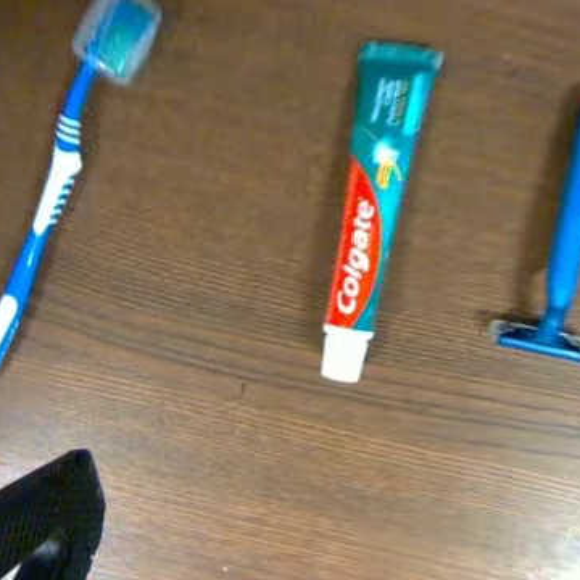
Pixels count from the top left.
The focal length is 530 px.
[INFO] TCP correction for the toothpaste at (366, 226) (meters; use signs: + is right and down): [+0.004, -0.001]
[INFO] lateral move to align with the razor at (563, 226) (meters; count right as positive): +0.089
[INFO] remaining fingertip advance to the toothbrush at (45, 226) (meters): 0.144
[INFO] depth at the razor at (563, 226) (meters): 0.224
